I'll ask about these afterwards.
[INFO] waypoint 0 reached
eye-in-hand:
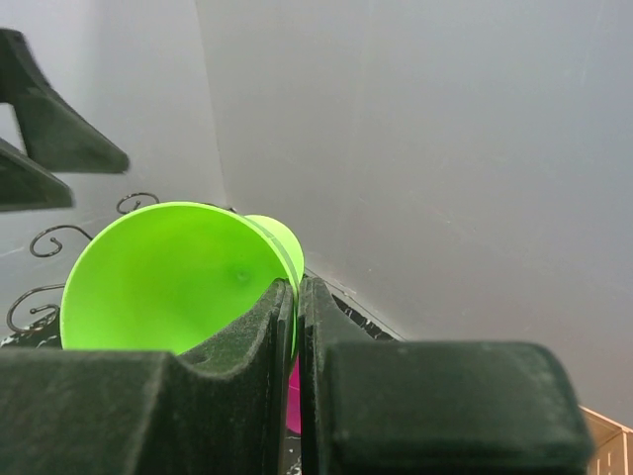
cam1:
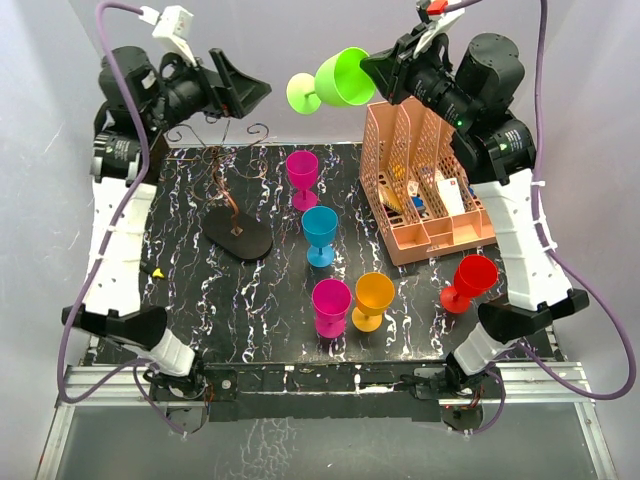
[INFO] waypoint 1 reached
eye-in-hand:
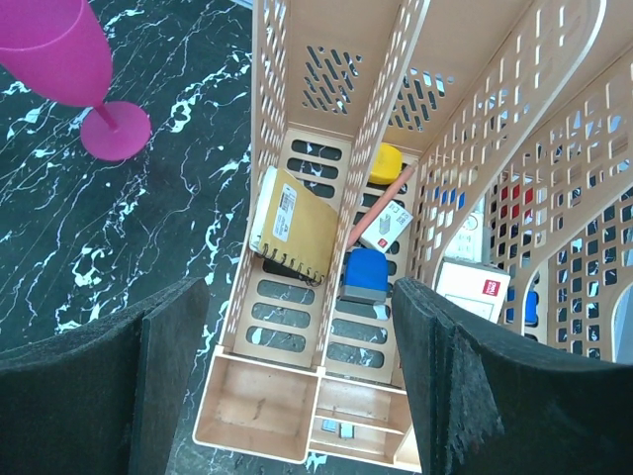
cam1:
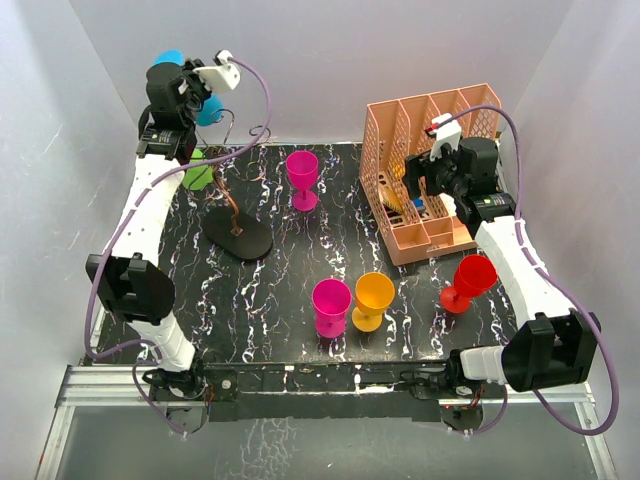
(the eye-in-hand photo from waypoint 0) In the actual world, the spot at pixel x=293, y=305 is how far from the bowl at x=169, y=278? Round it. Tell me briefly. roughly 7 centimetres
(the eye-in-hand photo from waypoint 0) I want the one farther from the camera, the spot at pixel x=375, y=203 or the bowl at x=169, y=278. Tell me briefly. My answer is the spot at pixel x=375, y=203.
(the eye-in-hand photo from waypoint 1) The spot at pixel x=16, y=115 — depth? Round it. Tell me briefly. It's about 43 centimetres away.
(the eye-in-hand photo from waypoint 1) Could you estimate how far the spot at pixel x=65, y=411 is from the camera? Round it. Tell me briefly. 6 centimetres, roughly.
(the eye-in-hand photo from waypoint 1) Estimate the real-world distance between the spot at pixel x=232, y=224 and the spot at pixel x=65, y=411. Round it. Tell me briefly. That's roughly 36 centimetres.
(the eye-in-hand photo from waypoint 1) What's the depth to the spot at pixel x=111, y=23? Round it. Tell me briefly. Maybe 47 centimetres.
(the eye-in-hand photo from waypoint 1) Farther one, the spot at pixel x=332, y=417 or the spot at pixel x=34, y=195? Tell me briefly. That's the spot at pixel x=34, y=195.
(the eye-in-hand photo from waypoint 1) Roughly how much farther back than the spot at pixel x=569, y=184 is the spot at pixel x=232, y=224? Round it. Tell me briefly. The spot at pixel x=232, y=224 is 11 centimetres farther back.
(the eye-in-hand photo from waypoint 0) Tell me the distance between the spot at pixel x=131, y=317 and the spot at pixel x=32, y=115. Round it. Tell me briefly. ~22 centimetres
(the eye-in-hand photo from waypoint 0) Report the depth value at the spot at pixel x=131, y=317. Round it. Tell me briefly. 15 centimetres, roughly.
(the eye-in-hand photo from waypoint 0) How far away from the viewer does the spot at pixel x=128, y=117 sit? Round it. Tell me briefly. 74 centimetres, roughly.
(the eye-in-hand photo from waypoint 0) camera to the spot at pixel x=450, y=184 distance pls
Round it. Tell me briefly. I'd estimate 57 centimetres.
